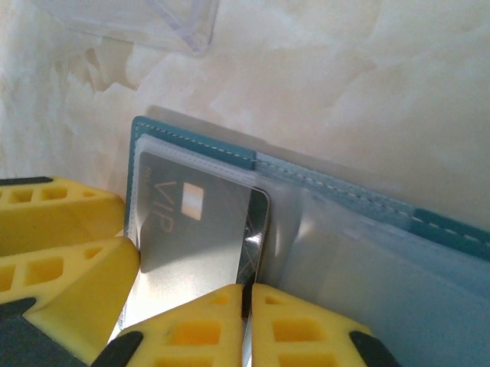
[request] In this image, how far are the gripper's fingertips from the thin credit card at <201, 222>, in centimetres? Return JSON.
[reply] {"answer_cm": 2.9}
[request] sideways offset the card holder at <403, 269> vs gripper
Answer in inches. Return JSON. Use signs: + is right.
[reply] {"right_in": 1.4}
